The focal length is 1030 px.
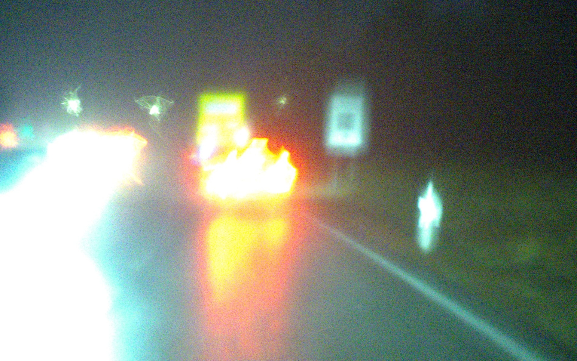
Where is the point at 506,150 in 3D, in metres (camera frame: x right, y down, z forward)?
(6.36, -0.74, 29.82)

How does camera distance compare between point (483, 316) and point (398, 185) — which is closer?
point (483, 316)

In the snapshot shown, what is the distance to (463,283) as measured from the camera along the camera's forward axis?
1302cm

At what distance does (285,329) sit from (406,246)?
351 inches

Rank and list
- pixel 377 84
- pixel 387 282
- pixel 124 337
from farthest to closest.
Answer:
pixel 377 84, pixel 387 282, pixel 124 337

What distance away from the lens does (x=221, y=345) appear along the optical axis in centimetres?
830

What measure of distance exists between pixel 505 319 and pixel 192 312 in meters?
3.02

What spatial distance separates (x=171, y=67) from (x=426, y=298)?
6966 cm

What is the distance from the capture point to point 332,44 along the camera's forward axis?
118 ft

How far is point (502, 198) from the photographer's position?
26.0m

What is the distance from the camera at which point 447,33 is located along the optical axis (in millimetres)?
35892

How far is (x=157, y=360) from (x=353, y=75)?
28.7 m

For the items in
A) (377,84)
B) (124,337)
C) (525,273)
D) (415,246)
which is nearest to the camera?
(124,337)

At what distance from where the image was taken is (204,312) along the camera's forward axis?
10045 millimetres

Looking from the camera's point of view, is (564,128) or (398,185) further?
(398,185)

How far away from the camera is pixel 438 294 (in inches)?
456

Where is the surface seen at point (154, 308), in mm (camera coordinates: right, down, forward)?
(-1328, 1313, 10371)

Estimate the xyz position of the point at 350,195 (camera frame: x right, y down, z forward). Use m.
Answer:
(2.24, 0.63, 35.97)

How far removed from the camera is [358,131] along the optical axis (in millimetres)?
36002

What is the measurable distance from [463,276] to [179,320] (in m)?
5.10

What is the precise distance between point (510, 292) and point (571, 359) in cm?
369

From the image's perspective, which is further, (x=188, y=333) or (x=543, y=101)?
(x=543, y=101)

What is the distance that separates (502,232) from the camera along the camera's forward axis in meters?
20.2
